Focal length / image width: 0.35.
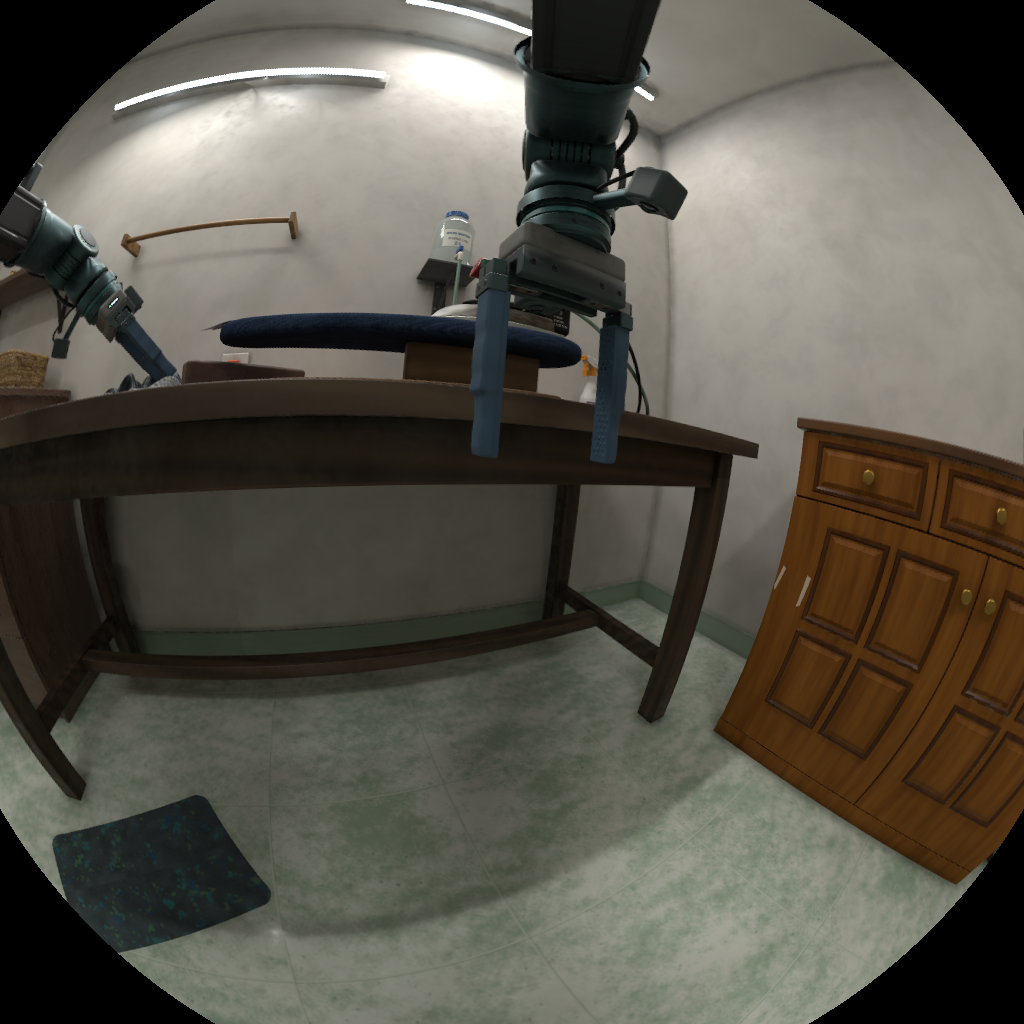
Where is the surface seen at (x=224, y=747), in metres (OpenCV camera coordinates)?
(-0.706, 0.578, 0.533)

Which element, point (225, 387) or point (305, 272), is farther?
point (305, 272)

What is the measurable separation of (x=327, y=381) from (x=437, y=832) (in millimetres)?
782

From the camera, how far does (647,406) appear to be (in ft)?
2.443

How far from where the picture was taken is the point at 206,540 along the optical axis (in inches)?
30.63

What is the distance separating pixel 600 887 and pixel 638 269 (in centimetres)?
196.7

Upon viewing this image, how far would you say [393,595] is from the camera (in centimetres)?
109.7

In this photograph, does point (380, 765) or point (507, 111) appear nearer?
point (380, 765)

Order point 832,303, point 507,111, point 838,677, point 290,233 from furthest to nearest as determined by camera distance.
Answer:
point 507,111
point 832,303
point 290,233
point 838,677

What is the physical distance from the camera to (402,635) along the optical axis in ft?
3.723

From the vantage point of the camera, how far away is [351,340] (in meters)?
0.423

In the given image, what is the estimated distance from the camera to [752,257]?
3.036 feet

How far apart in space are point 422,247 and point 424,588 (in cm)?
110.2

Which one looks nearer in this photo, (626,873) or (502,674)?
(626,873)

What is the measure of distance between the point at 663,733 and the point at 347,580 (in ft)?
3.392

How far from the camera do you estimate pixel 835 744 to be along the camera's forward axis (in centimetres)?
44.3

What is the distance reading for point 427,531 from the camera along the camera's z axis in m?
1.103

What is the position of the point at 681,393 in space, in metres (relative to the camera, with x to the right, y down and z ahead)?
(0.739, -0.516, 1.376)

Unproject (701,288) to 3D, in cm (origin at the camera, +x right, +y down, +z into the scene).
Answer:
(82.1, -96.8, 118.1)

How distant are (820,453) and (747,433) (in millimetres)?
633

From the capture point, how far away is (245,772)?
494mm

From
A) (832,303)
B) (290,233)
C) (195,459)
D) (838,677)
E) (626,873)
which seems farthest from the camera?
(832,303)

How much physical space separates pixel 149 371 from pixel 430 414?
43.4 cm
